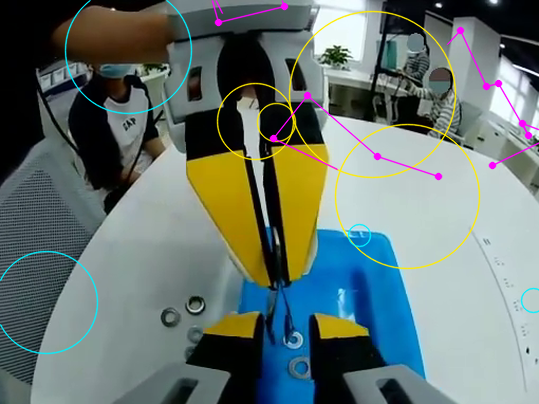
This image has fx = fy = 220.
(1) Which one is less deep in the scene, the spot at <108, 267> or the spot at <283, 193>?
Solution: The spot at <283, 193>.
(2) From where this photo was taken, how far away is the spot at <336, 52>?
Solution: Approximately 2392 millimetres.
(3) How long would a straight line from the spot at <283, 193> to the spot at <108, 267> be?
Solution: Approximately 248 millimetres.
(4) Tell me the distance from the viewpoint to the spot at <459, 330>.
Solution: Approximately 140 millimetres.
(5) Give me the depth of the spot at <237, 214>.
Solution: Approximately 71 millimetres.
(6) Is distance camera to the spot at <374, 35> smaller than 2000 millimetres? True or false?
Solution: False.
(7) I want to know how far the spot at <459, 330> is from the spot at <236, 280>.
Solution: Approximately 248 millimetres.
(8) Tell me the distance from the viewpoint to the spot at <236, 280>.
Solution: Approximately 206 millimetres.
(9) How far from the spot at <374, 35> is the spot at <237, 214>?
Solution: Approximately 4484 millimetres.
